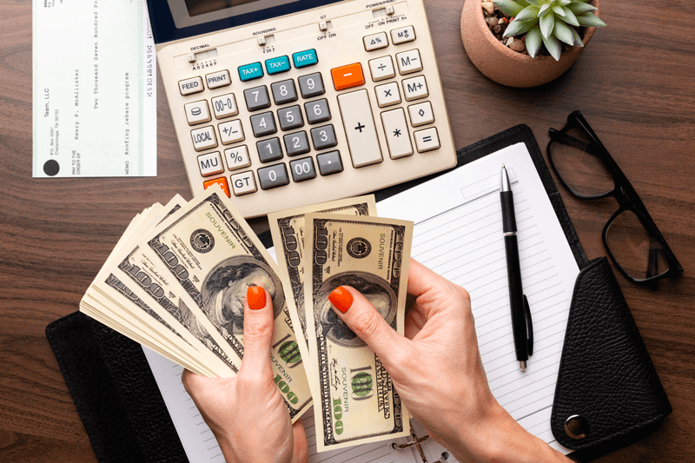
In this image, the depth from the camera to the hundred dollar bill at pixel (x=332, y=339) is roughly 371 mm.
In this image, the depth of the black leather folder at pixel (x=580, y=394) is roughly 403 mm.
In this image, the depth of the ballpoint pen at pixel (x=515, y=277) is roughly 406 mm.
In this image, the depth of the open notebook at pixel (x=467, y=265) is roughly 412 mm.
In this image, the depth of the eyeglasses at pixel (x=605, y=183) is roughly 421 mm.
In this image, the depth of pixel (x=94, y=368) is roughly 417 mm.
